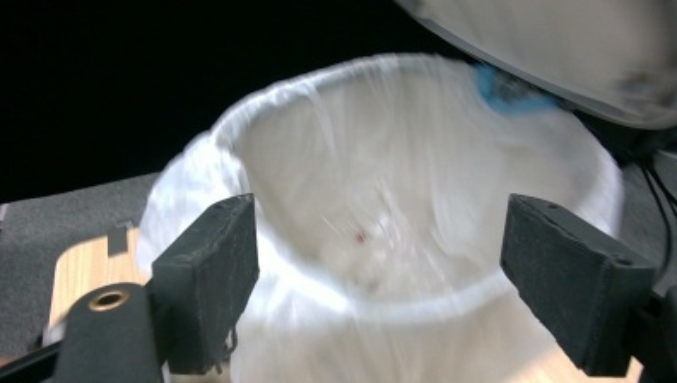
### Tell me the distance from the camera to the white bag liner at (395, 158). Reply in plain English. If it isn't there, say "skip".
The estimated depth of the white bag liner at (395, 158) from the camera is 33.6 cm.

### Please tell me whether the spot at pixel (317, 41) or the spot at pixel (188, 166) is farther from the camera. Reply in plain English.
Between the spot at pixel (317, 41) and the spot at pixel (188, 166), the one lying at greater depth is the spot at pixel (317, 41).

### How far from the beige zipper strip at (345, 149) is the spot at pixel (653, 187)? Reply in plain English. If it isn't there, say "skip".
skip

